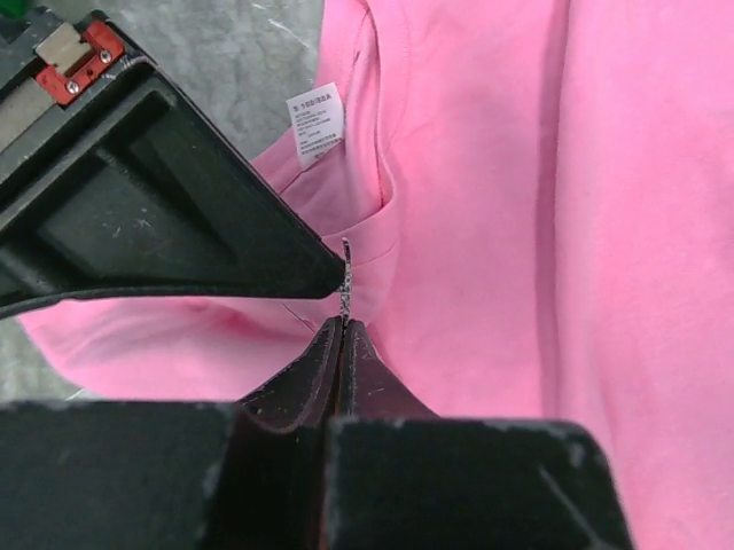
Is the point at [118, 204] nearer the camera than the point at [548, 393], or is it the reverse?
The point at [118, 204]
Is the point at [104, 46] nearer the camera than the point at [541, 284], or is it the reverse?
The point at [104, 46]
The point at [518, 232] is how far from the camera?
22.2 centimetres
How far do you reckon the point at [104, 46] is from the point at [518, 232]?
18.5 centimetres
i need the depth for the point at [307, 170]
24.7 centimetres
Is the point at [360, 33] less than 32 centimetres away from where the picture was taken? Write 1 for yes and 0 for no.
1
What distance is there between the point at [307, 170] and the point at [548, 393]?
17.0 centimetres
